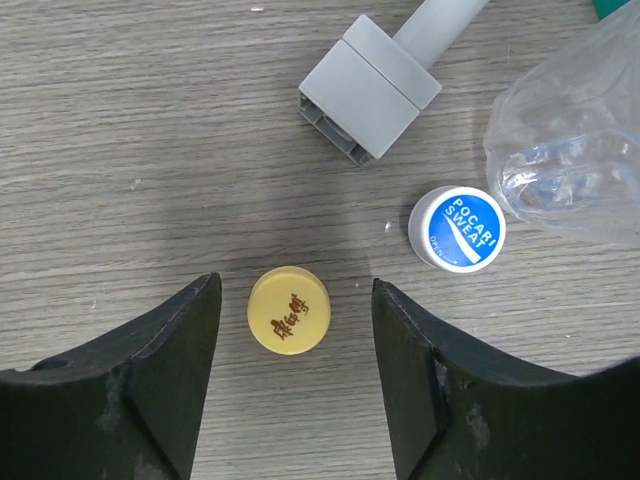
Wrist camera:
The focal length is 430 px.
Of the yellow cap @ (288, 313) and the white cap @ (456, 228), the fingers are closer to the yellow cap.
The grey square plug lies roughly 2.7 inches from the fingertips.
